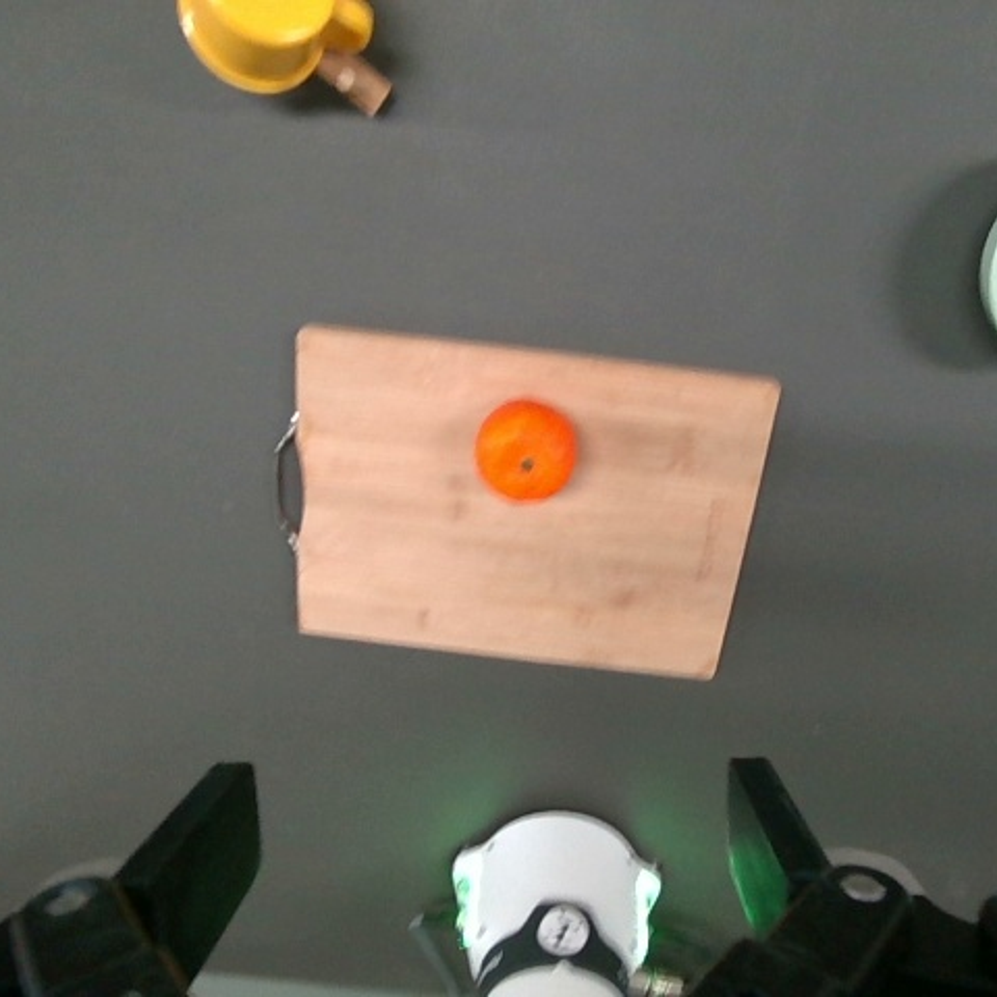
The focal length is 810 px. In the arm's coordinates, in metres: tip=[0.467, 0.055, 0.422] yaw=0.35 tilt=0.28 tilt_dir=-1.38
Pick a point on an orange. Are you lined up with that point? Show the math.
Orange: pixel (528, 437)
Spot straight below the gripper: (555, 381)
Gap right in the image ≈ -0.016 m
Gap up in the image ≈ -0.024 m
Image right, in the arm's axes = (cos(yaw), sin(yaw)) = (cos(0.35), sin(0.35)) = (0.939, 0.343)
Image up, in the arm's axes = (-sin(yaw), cos(yaw)) = (-0.343, 0.939)
Move = gap right * image right + gap up * image up = -0.016 * (0.939, 0.343) + (-0.024) * (-0.343, 0.939) = (-0.007, -0.028) m
Goal = tip + move = (0.467, 0.055) + (-0.007, -0.028) = (0.460, 0.027) m
Length of the move = sqrt((-0.007)^2 + (-0.028)^2) = 0.029 m
Lined up (within 0.02 m)? 0.029 >= 0.02, so no
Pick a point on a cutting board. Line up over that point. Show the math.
Cutting board: pixel (611, 572)
Spot straight below the gripper: (555, 381)
Gap right in the image ≈ 0.040 m
Gap up in the image ≈ -0.145 m
Image right, in the arm's axes = (cos(yaw), sin(yaw)) = (cos(0.35), sin(0.35)) = (0.939, 0.343)
Image up, in the arm's axes = (-sin(yaw), cos(yaw)) = (-0.343, 0.939)
Move = gap right * image right + gap up * image up = 0.040 * (0.939, 0.343) + (-0.145) * (-0.343, 0.939) = (0.087, -0.122) m
Goal = tip + move = (0.467, 0.055) + (0.087, -0.122) = (0.554, -0.067) m
Length of the move = sqrt(0.087^2 + (-0.122)^2) = 0.150 m
Already lined up (within 0.02 m)? 0.150 >= 0.02, so no
